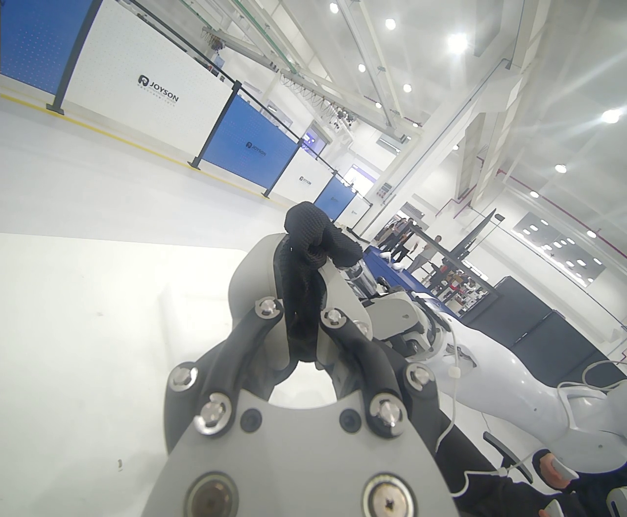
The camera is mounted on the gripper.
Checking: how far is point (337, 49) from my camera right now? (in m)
It's 4.588m away.
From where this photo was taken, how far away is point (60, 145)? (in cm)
Close to 169.6cm.
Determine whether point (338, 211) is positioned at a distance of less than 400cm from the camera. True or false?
False.
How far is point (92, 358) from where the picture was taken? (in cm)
Depth: 29.3cm.
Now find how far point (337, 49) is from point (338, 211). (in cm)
~337.6cm
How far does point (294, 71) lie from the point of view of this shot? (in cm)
About 527.7cm from the camera.
